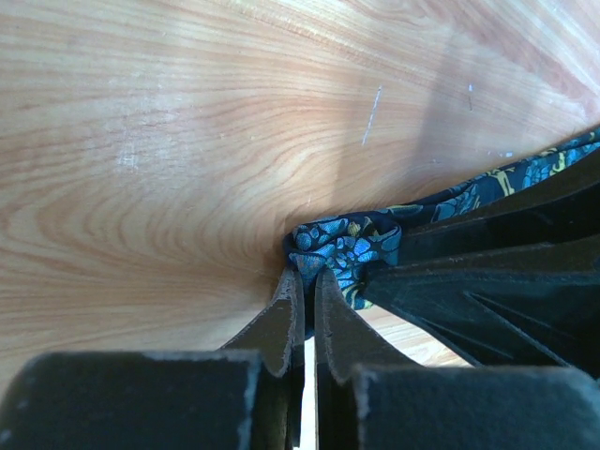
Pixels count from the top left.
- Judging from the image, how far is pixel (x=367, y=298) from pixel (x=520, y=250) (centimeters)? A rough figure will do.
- 6cm
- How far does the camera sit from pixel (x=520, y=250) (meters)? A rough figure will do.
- 0.13m
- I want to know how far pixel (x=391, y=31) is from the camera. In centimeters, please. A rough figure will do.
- 15cm
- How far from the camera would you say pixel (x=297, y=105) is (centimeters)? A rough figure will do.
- 13cm
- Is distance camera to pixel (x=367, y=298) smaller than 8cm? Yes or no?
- no
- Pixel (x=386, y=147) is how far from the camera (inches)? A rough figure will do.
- 7in
